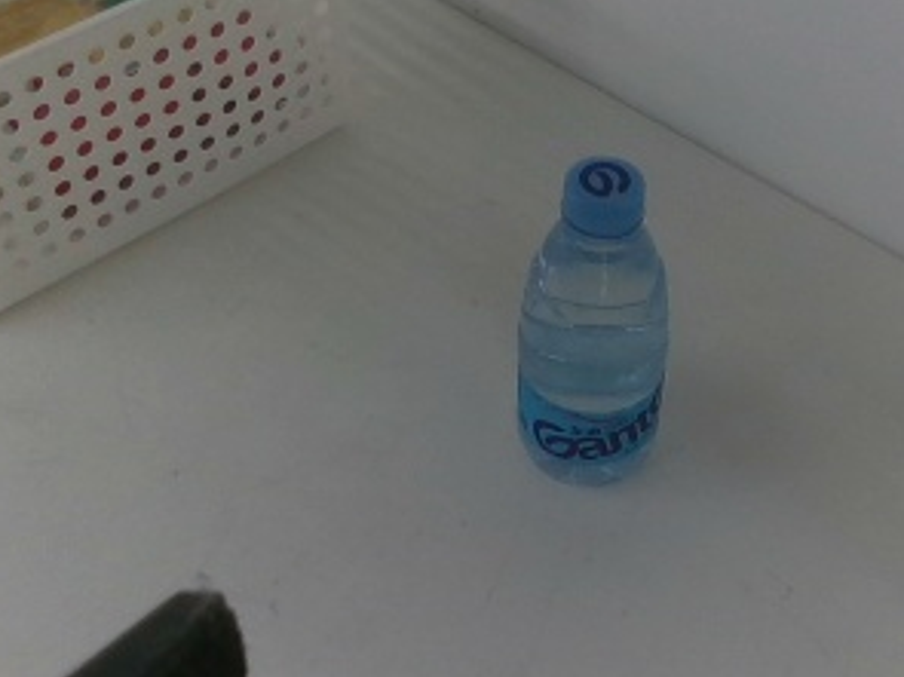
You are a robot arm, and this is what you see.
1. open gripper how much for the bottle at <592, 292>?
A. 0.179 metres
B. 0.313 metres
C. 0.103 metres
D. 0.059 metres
D.
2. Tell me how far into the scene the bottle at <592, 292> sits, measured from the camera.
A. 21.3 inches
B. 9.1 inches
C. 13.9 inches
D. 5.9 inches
A.
